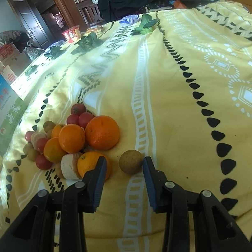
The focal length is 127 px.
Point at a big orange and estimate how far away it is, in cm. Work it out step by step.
Pixel: (103, 135)
Endpoints: (85, 133), (120, 133)
Size in pixels = 120 - 85 = 35 px
Actual size ≈ 4.2 cm
Depth = focal length × actual size / size in pixels = 127 × 4.2 / 35 = 15.2 cm
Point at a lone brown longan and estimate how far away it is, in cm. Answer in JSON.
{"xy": [130, 161], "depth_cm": 12.0}
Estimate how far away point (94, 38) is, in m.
0.38
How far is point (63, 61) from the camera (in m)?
0.42
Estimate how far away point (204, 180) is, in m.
0.09
